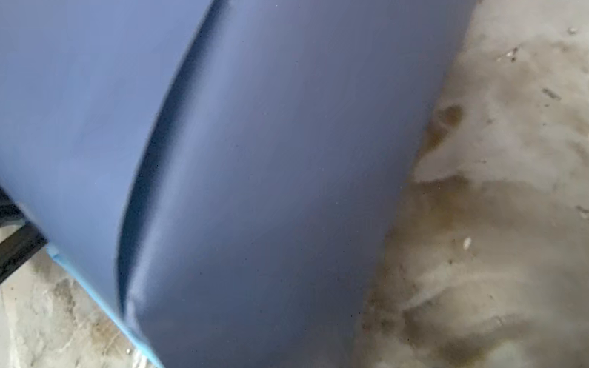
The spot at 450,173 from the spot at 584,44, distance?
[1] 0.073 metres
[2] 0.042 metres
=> [2]
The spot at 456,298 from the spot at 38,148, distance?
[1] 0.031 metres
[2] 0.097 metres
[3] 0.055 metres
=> [2]
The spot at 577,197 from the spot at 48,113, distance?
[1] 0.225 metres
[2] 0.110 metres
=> [2]
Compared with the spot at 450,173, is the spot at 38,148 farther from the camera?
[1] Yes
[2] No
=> [2]
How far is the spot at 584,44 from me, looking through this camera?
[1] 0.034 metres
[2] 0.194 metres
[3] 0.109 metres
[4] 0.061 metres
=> [3]
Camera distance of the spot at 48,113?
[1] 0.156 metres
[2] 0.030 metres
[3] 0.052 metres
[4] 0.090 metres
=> [4]
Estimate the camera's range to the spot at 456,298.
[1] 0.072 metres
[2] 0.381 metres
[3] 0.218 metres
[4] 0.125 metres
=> [4]
